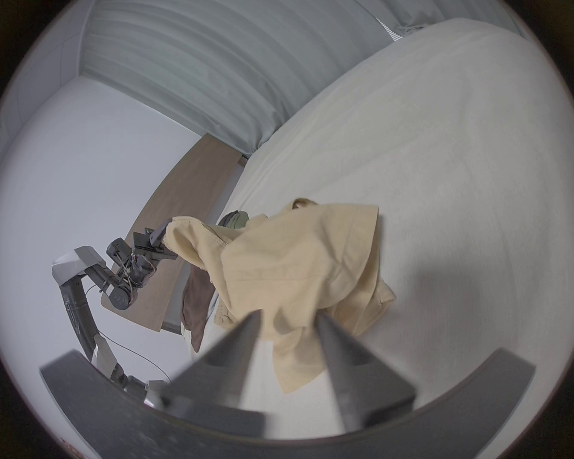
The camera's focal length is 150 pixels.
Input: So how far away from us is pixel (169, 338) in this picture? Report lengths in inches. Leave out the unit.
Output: 24.7
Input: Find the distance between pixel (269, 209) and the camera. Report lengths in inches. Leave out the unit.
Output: 16.4
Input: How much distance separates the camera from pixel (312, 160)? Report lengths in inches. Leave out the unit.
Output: 14.1
